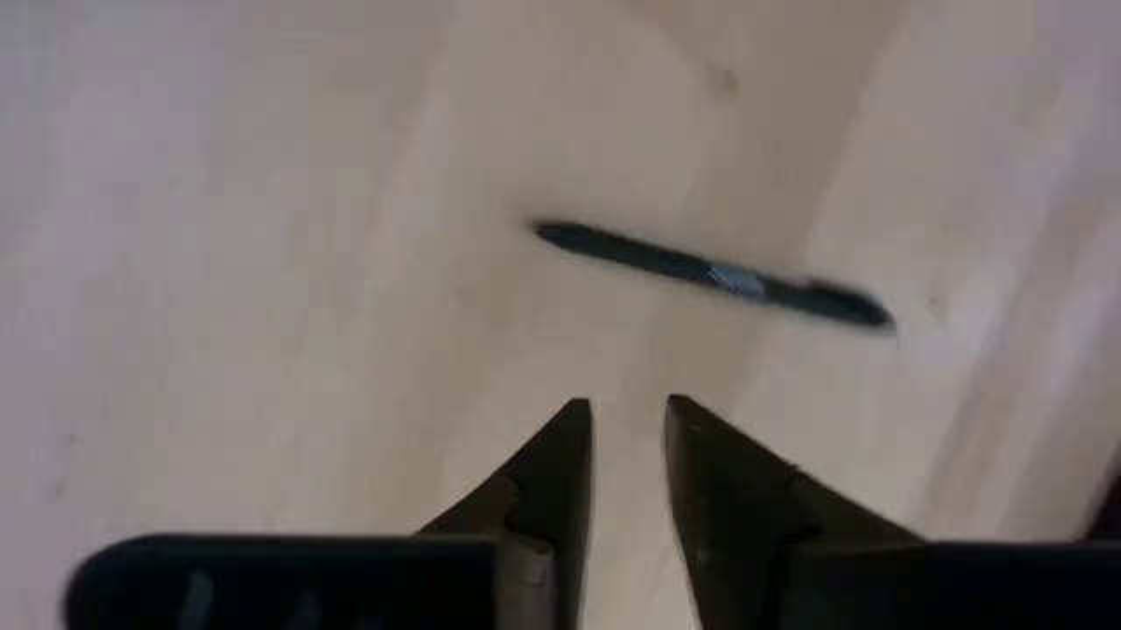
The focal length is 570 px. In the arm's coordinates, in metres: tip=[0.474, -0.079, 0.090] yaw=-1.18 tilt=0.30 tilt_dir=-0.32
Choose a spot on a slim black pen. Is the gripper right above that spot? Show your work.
Slim black pen: at (824, 298)
Going straight down, the gripper lands at: (542, 344)
Error right in the image ~ 0.107 m
Error up in the image ~ 0.015 m
Image right, in the arm's axes = (cos(yaw), sin(yaw)) = (cos(-1.18), sin(-1.18)) = (0.381, -0.925)
Image up, in the arm's axes = (-sin(yaw), cos(yaw)) = (0.925, 0.381)
Move = error right * image right + error up * image up = 0.107 * (0.381, -0.925) + 0.015 * (0.925, 0.381) = (0.055, -0.093) m
Target = tip + move = (0.474, -0.079) + (0.055, -0.093) = (0.529, -0.172) m
Length of the move = sqrt(0.055**2 + (-0.093)**2) = 0.108 m
Lined up (within 0.02 m)? 0.108 >= 0.02, so no
